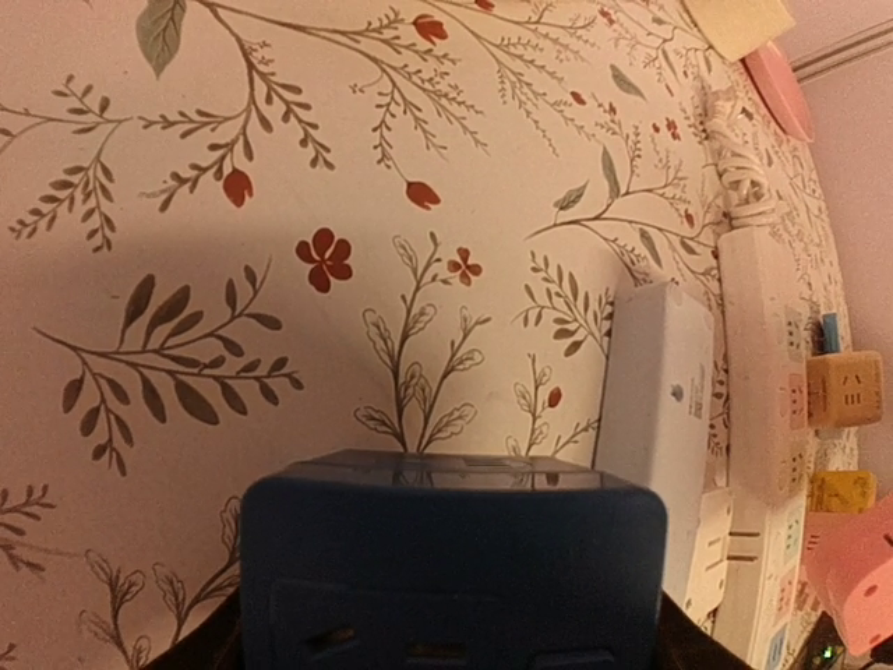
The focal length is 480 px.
**Is the statement 'the cube @ x=846, y=390 is to the right of the gripper, as the camera sees it' false or true?
a) false
b) true**
b

**In the camera's view, shifting the gripper which way, left or right, would narrow the sideways gap to the cube @ x=846, y=390?
a) left
b) right**
b

**From the wrist camera's view, which side of the socket @ x=754, y=321 faces away from the gripper: left or right?
a) right
b) left**
a

